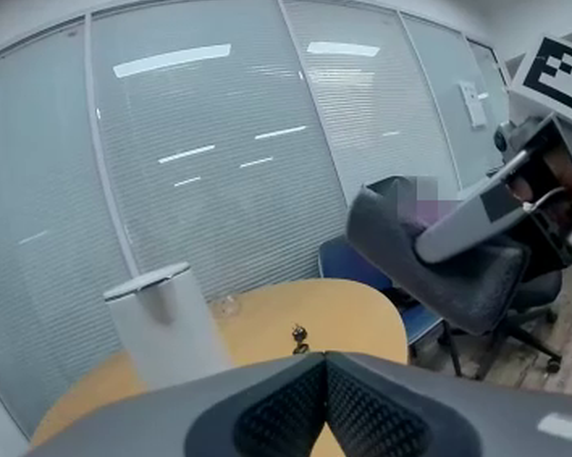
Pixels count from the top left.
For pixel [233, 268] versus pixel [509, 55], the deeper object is pixel [509, 55].
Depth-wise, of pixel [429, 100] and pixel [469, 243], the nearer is pixel [469, 243].
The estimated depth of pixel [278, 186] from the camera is 1.2 metres.
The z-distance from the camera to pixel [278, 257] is 1.2 metres.
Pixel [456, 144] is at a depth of 1.7 metres.
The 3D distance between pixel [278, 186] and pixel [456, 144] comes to 1.6 metres.
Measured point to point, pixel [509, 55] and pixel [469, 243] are 4.7 metres apart.
